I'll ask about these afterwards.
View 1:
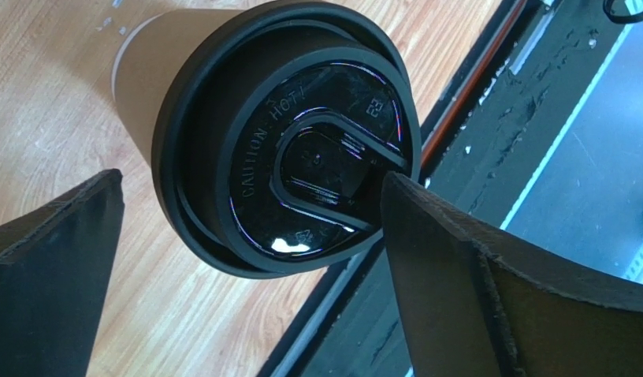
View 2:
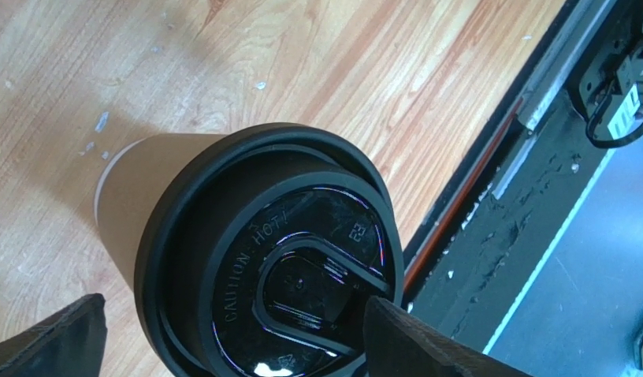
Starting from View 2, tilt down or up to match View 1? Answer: down
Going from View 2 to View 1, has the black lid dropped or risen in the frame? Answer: risen
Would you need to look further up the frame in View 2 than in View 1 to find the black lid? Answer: no
